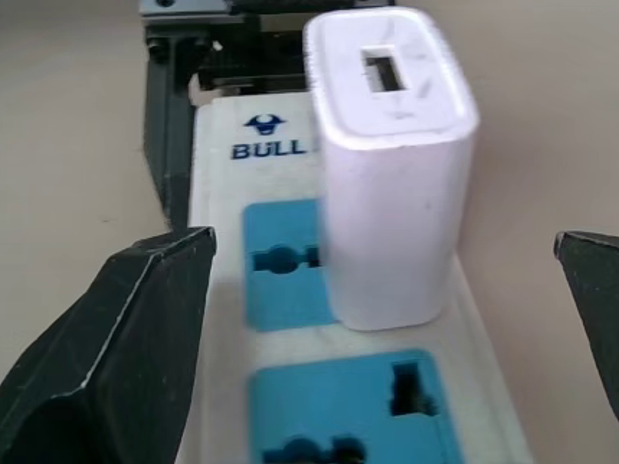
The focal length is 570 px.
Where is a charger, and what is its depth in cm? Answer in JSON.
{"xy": [392, 169], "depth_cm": 9.3}
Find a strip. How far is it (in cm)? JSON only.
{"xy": [363, 422], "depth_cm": 10.0}
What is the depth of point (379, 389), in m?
0.11
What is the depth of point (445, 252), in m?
0.11
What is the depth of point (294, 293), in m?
0.12
